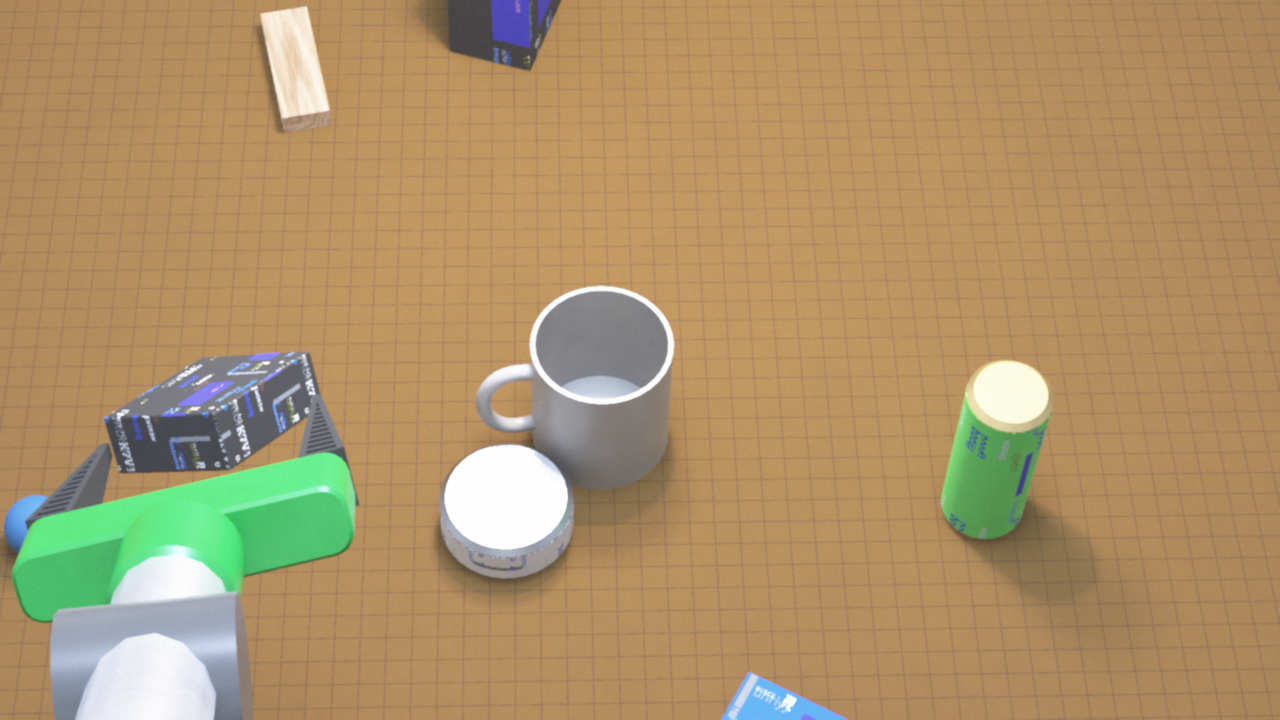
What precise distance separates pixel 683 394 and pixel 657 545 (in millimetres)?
119

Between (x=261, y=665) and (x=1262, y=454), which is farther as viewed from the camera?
(x=1262, y=454)

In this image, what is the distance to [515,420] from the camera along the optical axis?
5.262 ft

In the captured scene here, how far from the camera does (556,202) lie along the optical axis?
1745 millimetres

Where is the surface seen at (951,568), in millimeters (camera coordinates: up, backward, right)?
(-134, -1581, 199)

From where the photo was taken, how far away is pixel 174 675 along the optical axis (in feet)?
2.694

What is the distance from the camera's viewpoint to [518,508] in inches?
61.35

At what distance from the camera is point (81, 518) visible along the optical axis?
1.036 m

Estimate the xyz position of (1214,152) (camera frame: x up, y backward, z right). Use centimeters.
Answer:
(15.0, -178.5, 41.5)

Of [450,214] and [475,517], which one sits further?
[450,214]

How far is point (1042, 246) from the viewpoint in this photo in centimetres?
173.2

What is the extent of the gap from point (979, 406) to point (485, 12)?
0.508m

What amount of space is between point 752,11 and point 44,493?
2.094ft

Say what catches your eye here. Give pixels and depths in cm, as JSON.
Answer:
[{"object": "box", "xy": [213, 413], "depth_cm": 114.8}, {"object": "mug", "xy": [594, 364], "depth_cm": 164.4}]

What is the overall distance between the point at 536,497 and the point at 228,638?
0.700m

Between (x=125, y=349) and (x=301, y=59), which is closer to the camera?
(x=125, y=349)

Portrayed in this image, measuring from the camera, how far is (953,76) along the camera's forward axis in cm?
182.1

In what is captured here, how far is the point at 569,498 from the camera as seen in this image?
5.136 ft
